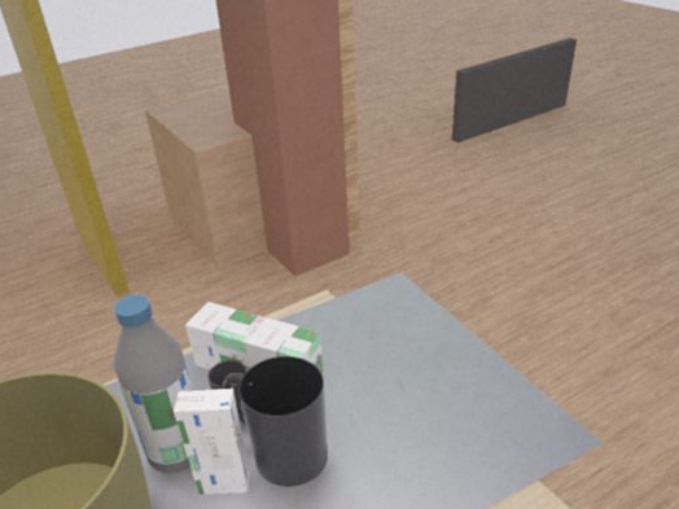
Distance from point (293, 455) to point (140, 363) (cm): 16.2 centimetres
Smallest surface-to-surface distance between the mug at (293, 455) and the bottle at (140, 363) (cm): 2.9 centimetres
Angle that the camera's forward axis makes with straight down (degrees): 57°
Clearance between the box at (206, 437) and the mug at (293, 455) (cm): 0.6 centimetres
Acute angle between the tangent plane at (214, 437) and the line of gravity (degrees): 0°
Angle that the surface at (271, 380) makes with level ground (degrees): 89°
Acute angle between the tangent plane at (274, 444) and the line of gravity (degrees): 1°
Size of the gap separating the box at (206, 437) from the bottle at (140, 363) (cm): 1.6 centimetres
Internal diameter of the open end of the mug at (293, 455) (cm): 7.7 centimetres
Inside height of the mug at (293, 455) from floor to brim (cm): 10.0 centimetres
